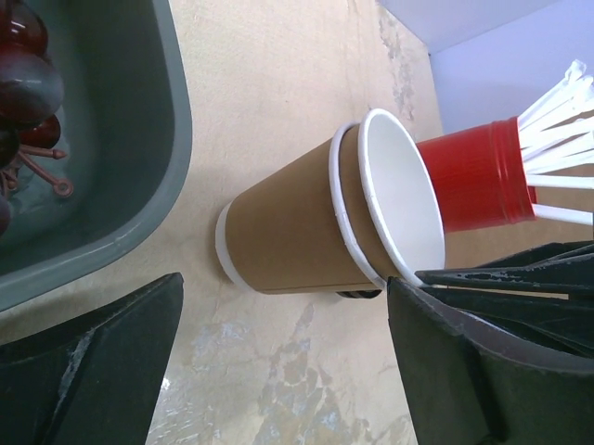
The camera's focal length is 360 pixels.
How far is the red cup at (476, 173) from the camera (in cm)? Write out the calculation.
Physical span ≈ 9.8 cm
Edge pixels: (466, 130), (488, 226)
Apparent span = sqrt((488 - 466)^2 + (226 - 130)^2) = 98 px
Depth = focal length * physical span / apparent span = 360 * 9.8 / 98 = 36.0 cm
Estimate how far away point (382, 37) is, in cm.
52.2
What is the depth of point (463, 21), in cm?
64.4
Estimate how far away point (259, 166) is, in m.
0.270
